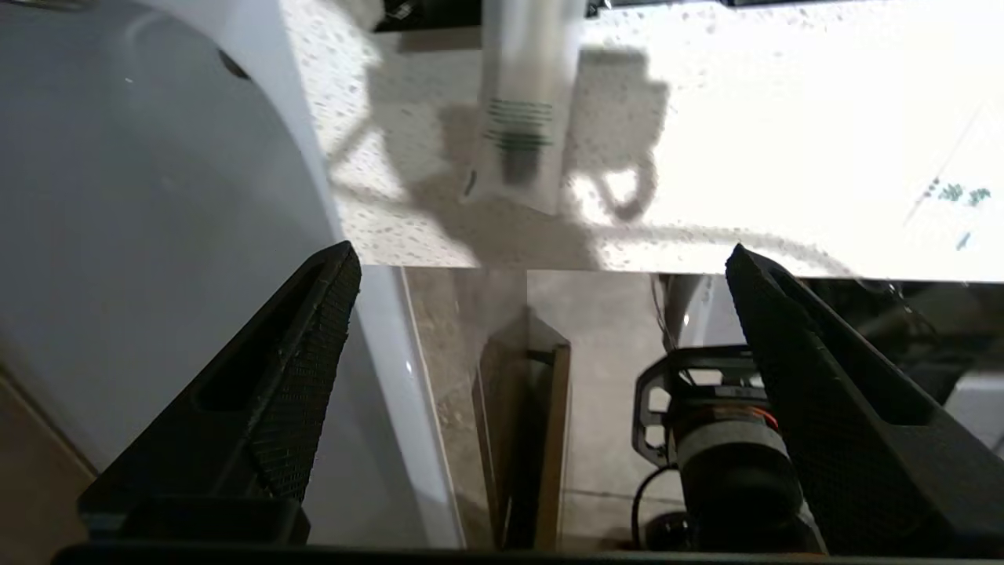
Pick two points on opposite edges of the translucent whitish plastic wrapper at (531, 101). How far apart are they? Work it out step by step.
Real size ≈ 3.5 cm
Edge pixels: (480, 94), (570, 107)
Apparent size = √((570 - 480)² + (107 - 94)²) = 91 px
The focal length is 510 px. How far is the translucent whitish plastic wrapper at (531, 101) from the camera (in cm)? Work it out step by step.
Depth = focal length × real size / apparent size = 510 × 3.5 / 91 = 19.6 cm
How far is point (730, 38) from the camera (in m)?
0.219
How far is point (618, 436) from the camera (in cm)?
140.3
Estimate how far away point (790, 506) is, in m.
0.355
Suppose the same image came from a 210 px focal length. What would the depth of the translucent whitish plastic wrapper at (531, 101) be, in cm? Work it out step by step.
Depth = focal length × real size / apparent size = 210 × 3.5 / 91 = 8.1 cm
